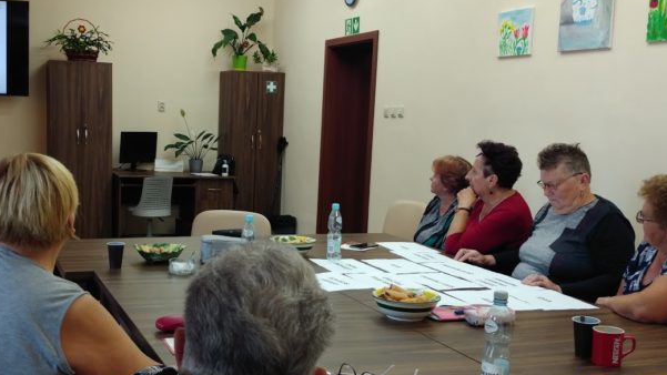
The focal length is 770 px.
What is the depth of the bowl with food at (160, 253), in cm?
326.2
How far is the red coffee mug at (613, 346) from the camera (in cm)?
201.2
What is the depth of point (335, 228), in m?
3.547
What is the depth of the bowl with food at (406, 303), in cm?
239.6
